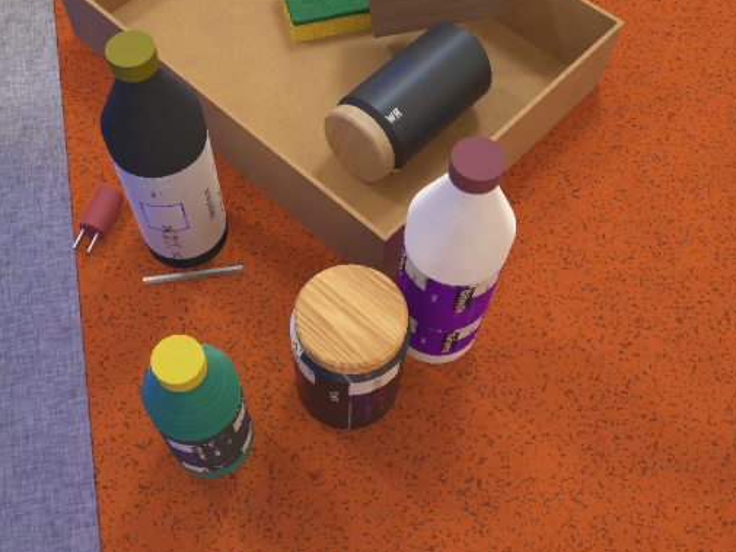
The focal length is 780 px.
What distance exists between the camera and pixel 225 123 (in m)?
0.626

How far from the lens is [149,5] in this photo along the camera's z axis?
30.13 inches

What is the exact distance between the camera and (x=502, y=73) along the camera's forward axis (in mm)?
738

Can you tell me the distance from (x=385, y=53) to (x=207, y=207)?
0.881 ft

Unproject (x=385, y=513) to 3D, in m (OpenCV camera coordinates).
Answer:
(0.012, 0.165, 0.542)

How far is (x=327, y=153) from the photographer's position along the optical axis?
0.686 meters

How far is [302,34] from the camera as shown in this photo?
0.739m

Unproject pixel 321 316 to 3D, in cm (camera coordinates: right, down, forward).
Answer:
(-2.9, 2.5, 48.0)

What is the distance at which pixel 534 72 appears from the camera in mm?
740

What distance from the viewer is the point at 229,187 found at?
66.8 centimetres

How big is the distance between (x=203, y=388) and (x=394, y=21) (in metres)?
0.389

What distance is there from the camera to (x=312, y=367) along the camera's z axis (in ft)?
1.587

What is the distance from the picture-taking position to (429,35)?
0.662 meters

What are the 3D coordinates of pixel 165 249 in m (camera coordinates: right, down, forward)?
(-0.159, -0.021, 0.604)
